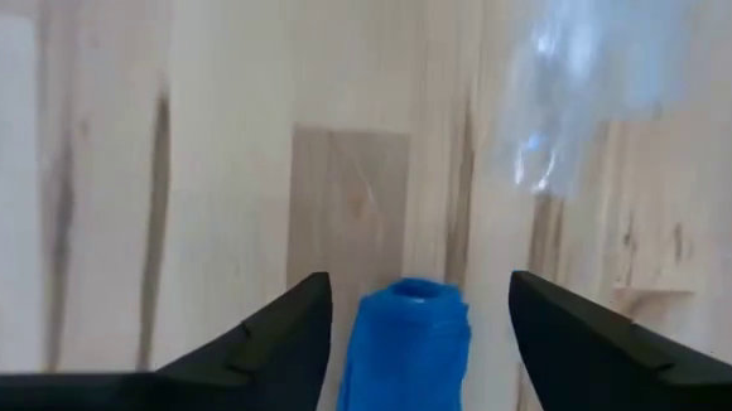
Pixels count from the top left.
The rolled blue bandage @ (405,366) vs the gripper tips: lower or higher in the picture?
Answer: lower
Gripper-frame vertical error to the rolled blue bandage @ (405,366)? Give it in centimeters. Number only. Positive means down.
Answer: 3.5
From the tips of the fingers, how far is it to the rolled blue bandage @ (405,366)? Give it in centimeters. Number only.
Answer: 3.8
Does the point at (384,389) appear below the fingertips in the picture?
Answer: yes
